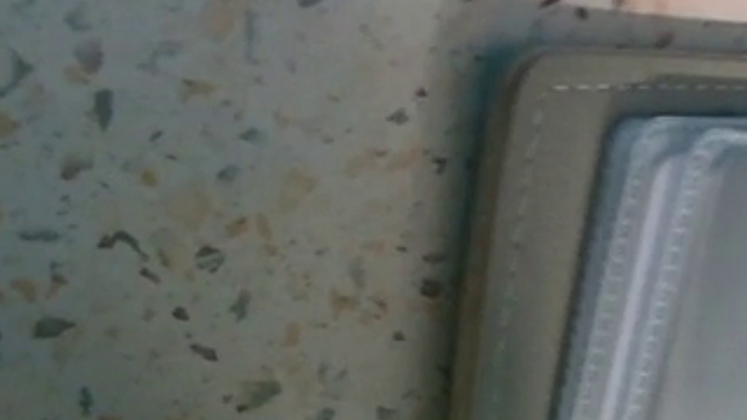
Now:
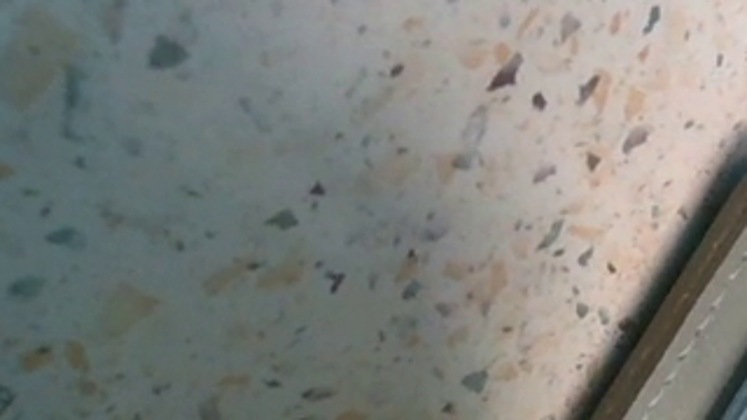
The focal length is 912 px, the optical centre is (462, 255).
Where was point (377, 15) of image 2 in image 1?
out of view
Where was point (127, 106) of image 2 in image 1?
[286, 36]
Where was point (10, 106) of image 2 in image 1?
[212, 41]
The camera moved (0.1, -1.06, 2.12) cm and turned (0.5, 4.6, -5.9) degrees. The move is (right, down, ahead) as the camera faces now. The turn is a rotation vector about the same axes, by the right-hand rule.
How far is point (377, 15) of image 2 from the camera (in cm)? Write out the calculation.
Same point in image 1: out of view, so can't triangulate
Estimated depth ~ 6.1 cm
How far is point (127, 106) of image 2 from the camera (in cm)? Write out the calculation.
Same point in image 1: (286, 36)
Lens distortion: small
Without the rotation = (286, 36) rotated by (-0.5, -4.6, 5.9) degrees = (233, 20)
Shift in x = 233 - 127 = 106 px
Pixels from centre = 233 - 462 = -229 px
Depth = (focal length * move right - pixels from centre * move ahead) / shift = (912 * 0.1 - (-229) * 2.12) / 106 = (91.2 - (-485.48)) / 106 = 576.68 / 106 = 5.4 cm
